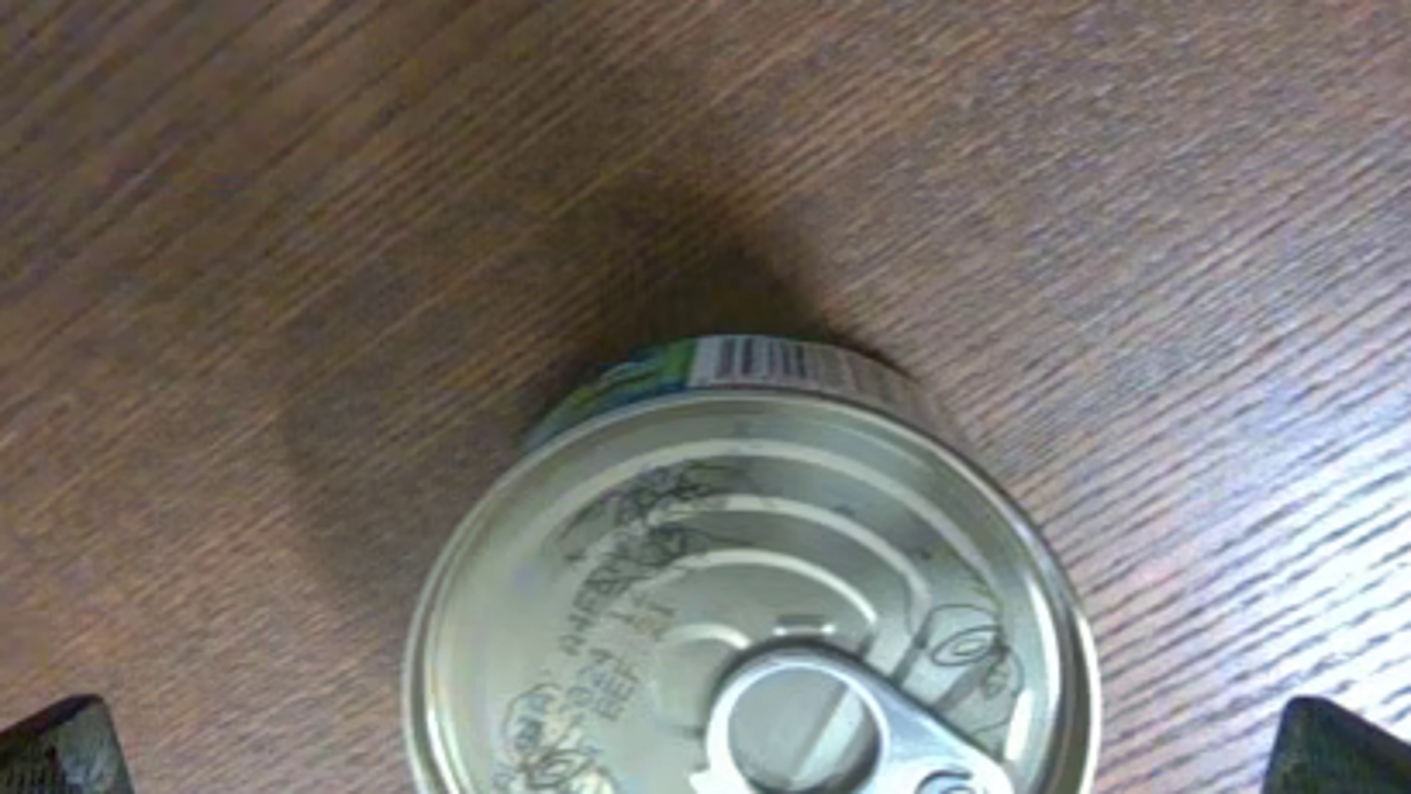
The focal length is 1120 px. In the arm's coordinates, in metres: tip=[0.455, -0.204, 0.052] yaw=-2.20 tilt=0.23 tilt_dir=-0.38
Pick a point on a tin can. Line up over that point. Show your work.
Tin can: at (753, 678)
Where the gripper would land: (714, 619)
Offset right in the picture ≈ 0.005 m
Offset up in the picture ≈ -0.006 m
Picture right, in the arm's axes = (cos(yaw), sin(yaw)) = (cos(-2.20), sin(-2.20)) = (-0.589, -0.808)
Picture up, in the arm's axes = (-sin(yaw), cos(yaw)) = (0.808, -0.589)
Move = offset right · picture right + offset up · picture up = 0.005 · (-0.589, -0.808) + (-0.006) · (0.808, -0.589) = (-0.008, -0.001) m
Target = tip + move = (0.455, -0.204) + (-0.008, -0.001) = (0.447, -0.205) m
Length of the move = √((-0.008)² + (-0.001)²) = 0.008 m
Lined up before the move (within 0.02 m)? 0.008 < 0.02, so yes
